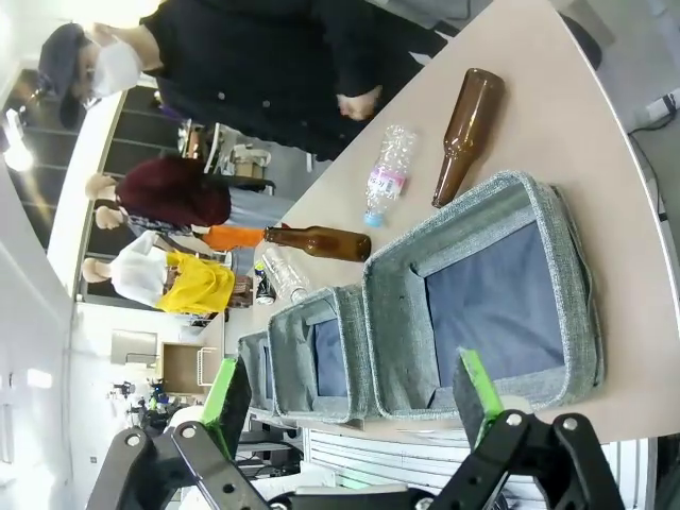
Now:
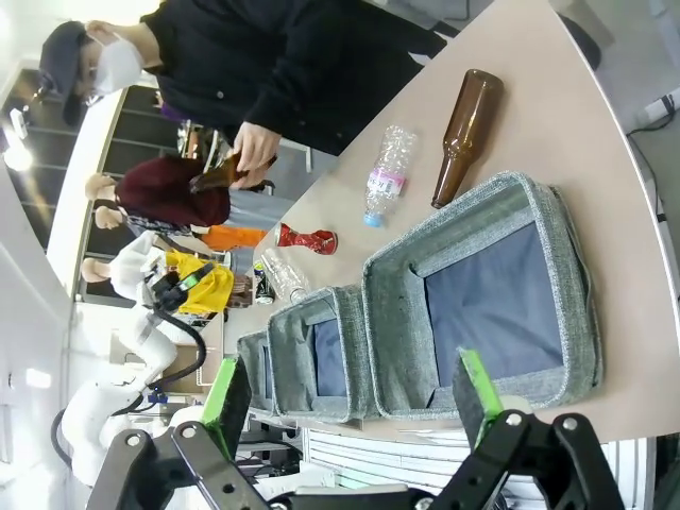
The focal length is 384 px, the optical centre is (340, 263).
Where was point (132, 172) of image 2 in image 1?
[133, 172]
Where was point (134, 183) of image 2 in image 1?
[135, 183]
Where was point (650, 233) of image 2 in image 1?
[652, 232]
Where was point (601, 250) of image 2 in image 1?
[603, 249]
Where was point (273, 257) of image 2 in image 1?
[274, 257]
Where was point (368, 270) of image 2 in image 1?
[368, 270]
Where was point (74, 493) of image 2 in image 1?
[76, 493]
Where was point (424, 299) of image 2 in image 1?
[425, 298]
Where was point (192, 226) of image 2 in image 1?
[193, 226]
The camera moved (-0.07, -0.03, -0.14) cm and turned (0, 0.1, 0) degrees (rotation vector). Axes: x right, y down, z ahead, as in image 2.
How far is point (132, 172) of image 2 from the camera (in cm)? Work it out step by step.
Match in image 1: (133, 172)
Lens distortion: too large to triangulate
Estimated depth ≈ 194.6 cm
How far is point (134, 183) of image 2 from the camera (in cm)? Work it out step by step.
Match in image 1: (135, 183)
Lens distortion: too large to triangulate
Estimated depth ≈ 193.3 cm
